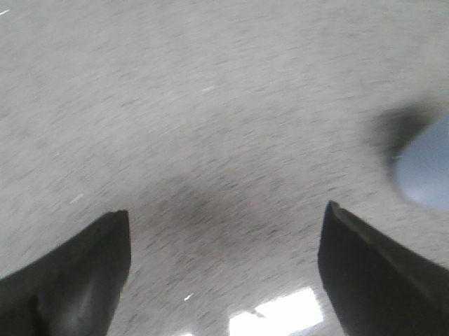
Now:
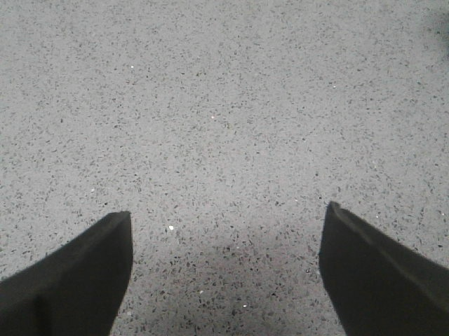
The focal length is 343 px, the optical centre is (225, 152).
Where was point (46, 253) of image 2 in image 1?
out of view
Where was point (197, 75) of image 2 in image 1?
hidden
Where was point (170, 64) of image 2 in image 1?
hidden
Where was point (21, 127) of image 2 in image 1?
out of view
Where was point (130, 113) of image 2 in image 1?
hidden
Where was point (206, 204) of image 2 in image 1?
out of view
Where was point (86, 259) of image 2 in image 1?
on the gripper
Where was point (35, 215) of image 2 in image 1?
out of view
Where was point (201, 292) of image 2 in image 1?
out of view
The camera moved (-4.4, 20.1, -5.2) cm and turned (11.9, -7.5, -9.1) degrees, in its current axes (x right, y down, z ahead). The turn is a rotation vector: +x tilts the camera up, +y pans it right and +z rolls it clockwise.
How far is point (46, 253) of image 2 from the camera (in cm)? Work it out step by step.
Same point in image 1: out of view, so can't triangulate
Depth by eye ≈ 25.0 cm
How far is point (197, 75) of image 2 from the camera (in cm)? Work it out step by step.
Same point in image 1: hidden, so can't triangulate
Depth by eye ≈ 32.3 cm
